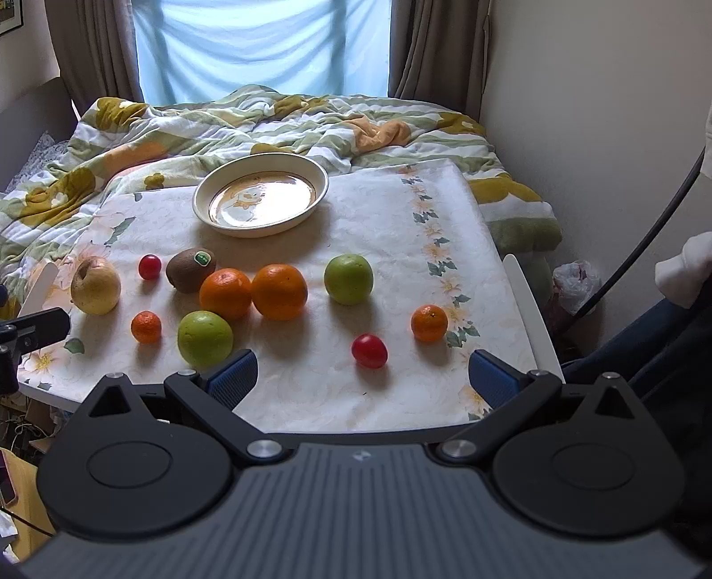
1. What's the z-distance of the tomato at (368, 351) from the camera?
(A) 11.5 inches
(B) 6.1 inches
(A) 11.5 inches
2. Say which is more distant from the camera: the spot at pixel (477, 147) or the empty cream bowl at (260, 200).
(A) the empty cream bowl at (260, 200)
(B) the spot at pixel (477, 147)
(B) the spot at pixel (477, 147)
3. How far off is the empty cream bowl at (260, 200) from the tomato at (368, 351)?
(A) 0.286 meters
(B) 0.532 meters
(A) 0.286 meters
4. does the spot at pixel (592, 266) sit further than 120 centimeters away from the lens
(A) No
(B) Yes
(A) No
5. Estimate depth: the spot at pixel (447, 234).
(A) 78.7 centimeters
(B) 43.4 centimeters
(B) 43.4 centimeters
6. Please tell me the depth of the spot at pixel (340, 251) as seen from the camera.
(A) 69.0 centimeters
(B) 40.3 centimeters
(B) 40.3 centimeters
